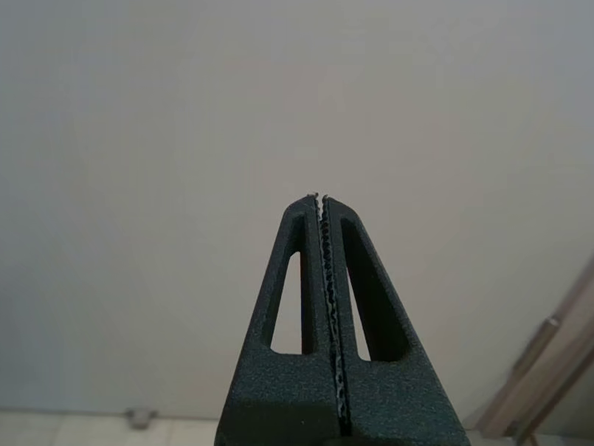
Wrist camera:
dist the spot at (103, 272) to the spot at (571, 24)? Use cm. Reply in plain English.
The distance from the spot at (103, 272) to the spot at (571, 24) is 58.4 cm.
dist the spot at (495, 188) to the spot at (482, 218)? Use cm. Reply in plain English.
The distance from the spot at (495, 188) to the spot at (482, 218) is 4.2 cm.
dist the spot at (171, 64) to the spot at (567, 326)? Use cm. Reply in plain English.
The distance from the spot at (171, 64) to the spot at (567, 326) is 61.2 cm.
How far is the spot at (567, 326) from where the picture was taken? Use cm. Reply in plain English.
The spot at (567, 326) appears at a camera distance of 66.7 cm.
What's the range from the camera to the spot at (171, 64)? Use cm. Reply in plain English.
The spot at (171, 64) appears at a camera distance of 45.9 cm.
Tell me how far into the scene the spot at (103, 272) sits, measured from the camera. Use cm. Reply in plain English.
The spot at (103, 272) sits 61.8 cm from the camera.
